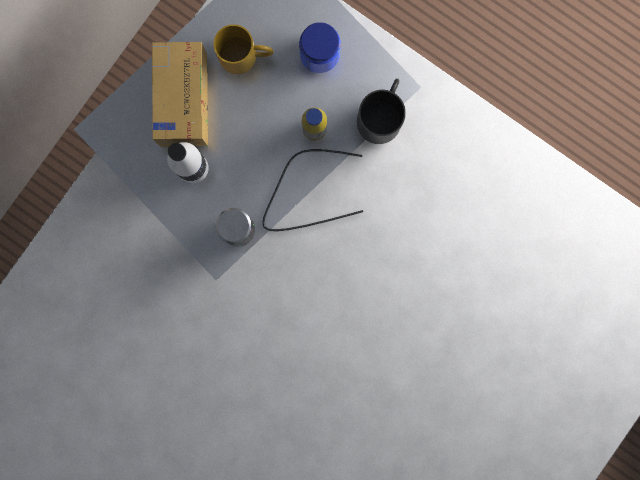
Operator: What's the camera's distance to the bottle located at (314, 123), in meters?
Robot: 1.83
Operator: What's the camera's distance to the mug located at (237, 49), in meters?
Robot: 1.97
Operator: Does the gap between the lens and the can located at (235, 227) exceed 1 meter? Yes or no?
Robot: Yes
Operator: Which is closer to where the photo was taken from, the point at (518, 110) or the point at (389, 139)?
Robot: point at (389, 139)
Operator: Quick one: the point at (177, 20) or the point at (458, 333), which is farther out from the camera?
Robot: point at (177, 20)
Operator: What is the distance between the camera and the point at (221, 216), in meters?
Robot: 1.83
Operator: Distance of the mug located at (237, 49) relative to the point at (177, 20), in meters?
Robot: 0.83
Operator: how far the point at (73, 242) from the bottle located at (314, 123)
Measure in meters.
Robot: 0.53
